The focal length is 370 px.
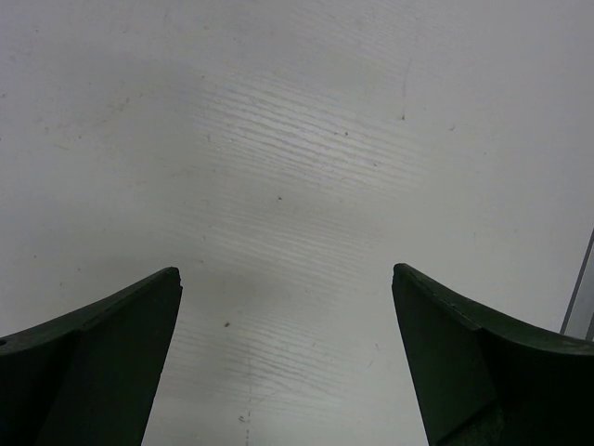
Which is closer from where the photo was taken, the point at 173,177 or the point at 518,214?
the point at 173,177

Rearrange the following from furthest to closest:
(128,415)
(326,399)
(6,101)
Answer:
1. (326,399)
2. (6,101)
3. (128,415)

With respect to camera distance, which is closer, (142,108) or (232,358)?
(142,108)

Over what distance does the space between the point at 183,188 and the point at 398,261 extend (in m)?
0.150

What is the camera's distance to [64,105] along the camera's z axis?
0.207m

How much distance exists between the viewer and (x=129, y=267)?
0.722 feet

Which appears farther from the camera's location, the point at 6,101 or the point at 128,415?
the point at 6,101

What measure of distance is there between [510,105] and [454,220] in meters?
0.092

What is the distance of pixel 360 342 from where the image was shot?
252 mm

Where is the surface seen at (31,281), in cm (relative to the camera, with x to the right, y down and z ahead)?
(-15.6, 3.2, 21.1)

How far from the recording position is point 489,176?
261 millimetres

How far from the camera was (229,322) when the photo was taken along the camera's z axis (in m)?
0.234

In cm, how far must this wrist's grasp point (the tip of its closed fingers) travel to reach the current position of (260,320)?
10.0

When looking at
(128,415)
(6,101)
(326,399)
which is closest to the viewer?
(128,415)

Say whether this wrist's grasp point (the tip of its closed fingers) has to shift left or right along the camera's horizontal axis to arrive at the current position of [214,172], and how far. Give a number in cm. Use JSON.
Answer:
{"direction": "left", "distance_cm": 4.6}

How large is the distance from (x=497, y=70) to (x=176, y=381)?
0.302 meters

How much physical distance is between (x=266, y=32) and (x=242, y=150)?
0.074 m

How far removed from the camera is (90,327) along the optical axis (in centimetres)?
8.6

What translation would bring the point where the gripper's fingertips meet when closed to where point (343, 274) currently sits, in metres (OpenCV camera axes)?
(0.035, 0.013, 0.097)

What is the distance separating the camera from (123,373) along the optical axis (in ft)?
0.333

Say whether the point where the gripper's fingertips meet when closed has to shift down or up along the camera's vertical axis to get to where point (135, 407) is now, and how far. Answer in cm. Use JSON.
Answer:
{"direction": "down", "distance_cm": 3.5}

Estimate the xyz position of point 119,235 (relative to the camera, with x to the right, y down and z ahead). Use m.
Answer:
(-0.107, 0.006, 0.218)

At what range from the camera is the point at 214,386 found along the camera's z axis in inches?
9.26

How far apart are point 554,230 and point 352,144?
0.564ft

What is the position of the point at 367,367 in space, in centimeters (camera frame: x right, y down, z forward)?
(4.7, 9.8, 25.4)

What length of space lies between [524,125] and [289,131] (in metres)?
0.173

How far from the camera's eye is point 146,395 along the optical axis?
11.5 centimetres
